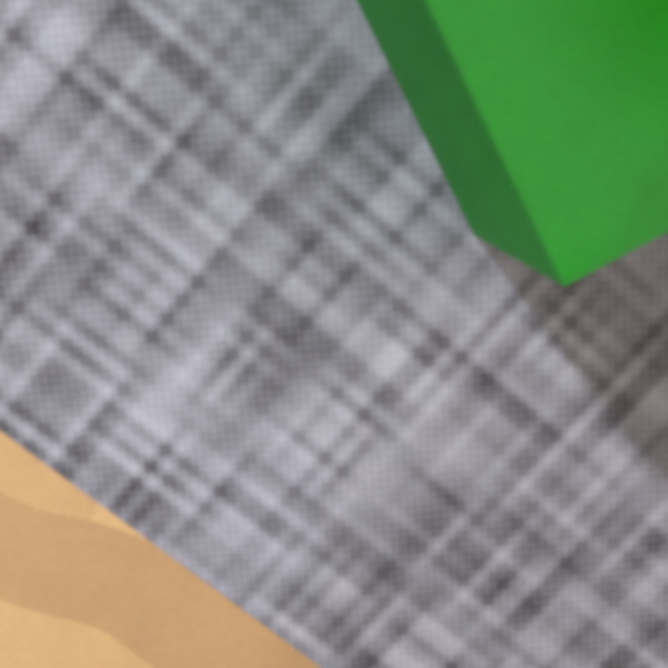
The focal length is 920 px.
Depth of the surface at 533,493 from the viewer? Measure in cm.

12.8cm.

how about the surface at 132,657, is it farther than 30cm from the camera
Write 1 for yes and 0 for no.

0

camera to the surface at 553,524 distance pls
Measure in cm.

12.9cm.

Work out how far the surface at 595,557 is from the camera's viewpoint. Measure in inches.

5.2in.

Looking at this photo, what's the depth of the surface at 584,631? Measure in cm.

13.4cm.

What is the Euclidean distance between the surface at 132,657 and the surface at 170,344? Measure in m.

0.045m.

